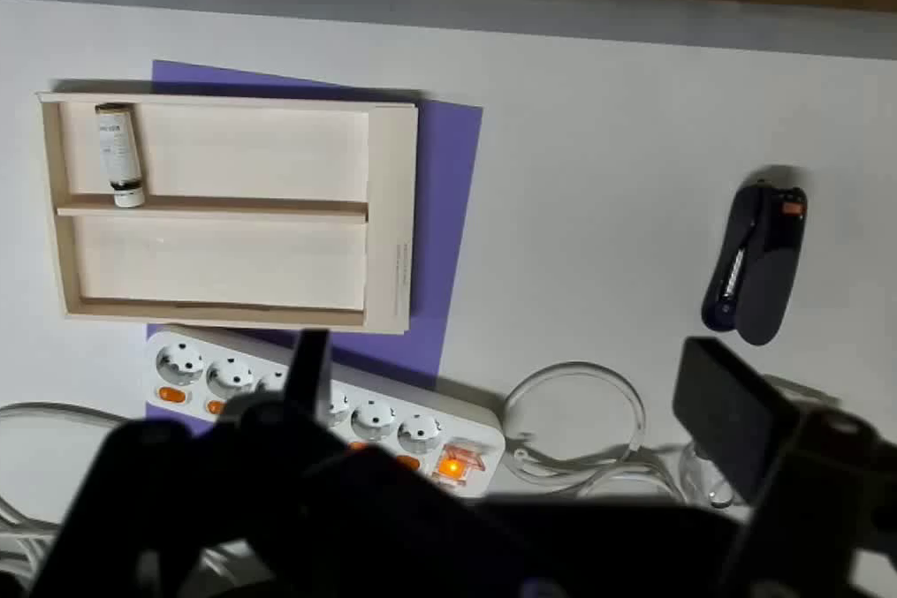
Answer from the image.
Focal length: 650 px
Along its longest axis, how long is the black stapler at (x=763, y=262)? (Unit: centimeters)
11.9cm
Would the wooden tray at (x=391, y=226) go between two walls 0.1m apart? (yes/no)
No
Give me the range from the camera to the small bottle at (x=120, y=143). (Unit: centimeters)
49.8cm
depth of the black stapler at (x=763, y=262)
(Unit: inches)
20.2in
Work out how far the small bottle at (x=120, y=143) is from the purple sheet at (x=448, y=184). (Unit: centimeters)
25.7cm
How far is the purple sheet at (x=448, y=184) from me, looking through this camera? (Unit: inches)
20.8in
